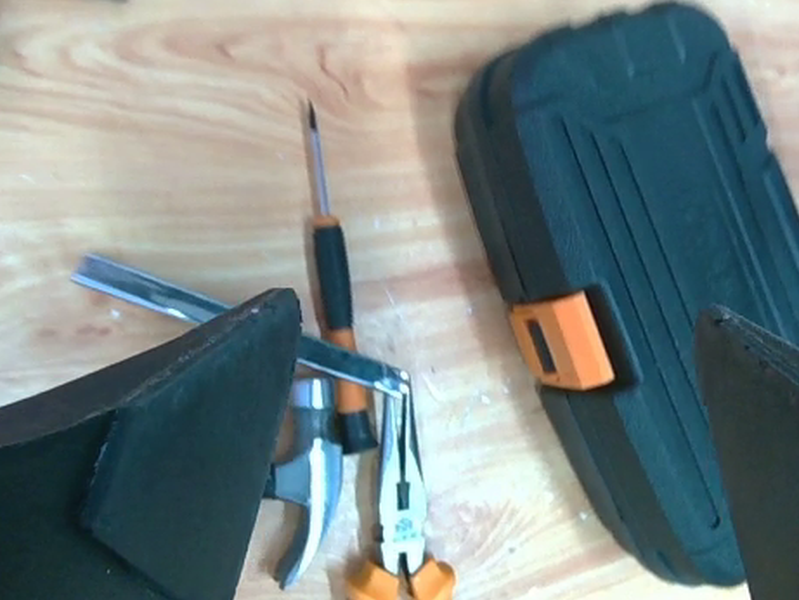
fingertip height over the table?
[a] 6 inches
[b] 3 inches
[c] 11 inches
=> [a] 6 inches
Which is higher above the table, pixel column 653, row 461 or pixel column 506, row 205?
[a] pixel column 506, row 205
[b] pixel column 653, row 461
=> [b] pixel column 653, row 461
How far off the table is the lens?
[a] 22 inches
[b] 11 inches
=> [b] 11 inches
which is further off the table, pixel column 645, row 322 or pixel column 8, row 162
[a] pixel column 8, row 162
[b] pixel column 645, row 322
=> [b] pixel column 645, row 322
